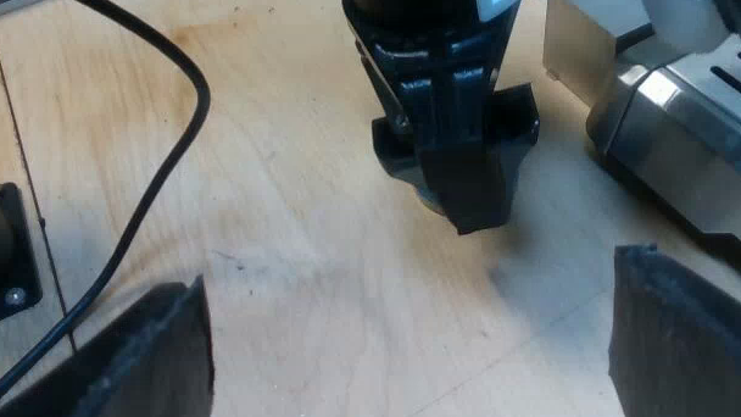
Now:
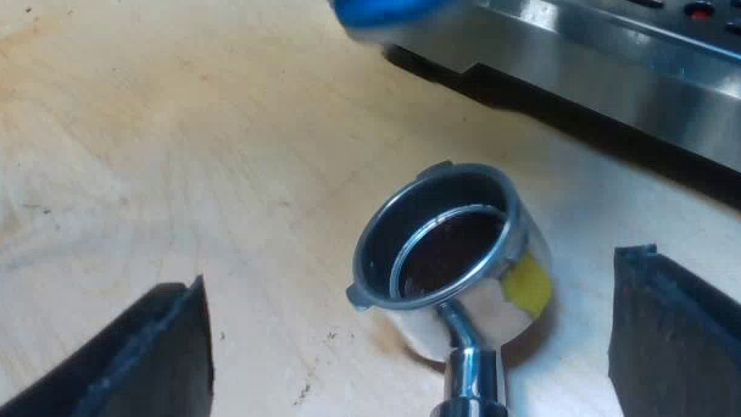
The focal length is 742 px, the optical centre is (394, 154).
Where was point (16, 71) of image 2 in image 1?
[215, 73]
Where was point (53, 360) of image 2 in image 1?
out of view
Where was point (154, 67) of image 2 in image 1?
[354, 108]
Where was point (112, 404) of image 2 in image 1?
on the gripper
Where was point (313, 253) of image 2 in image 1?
[512, 410]
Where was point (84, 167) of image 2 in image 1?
[280, 221]
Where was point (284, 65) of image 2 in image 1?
hidden
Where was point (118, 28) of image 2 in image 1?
[319, 45]
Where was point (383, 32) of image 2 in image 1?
hidden
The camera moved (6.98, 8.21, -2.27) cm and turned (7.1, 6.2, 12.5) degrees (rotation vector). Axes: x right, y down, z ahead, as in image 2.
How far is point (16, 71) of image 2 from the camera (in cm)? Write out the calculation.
Same point in image 1: (215, 73)
Lens distortion: small
With the camera's turn undone = (215, 73) rotated by (-7.1, -6.2, -12.5) degrees = (125, 214)
Shift in y = 214 - 71 = 143 px
Pixels from centre = 214 - 154 = 60 px
Depth = (focal length * move down - pixels from centre * move ahead) / shift = (742 * 8.21 - 60 * (-2.27)) / 143 = (6091.82 - (-136.2)) / 143 = 6228.02 / 143 = 43.6 cm
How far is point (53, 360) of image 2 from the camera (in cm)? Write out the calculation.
Same point in image 1: out of view, so can't triangulate
Depth by eye: about 27.3 cm
